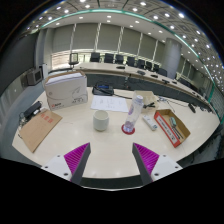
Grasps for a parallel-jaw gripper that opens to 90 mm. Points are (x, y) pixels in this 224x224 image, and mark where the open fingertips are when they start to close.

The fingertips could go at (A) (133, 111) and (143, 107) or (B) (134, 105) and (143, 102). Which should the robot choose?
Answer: B

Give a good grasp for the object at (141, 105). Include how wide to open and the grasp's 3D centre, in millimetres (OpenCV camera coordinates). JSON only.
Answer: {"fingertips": [[130, 103], [143, 101]], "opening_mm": 84, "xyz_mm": [122, -46, 414]}

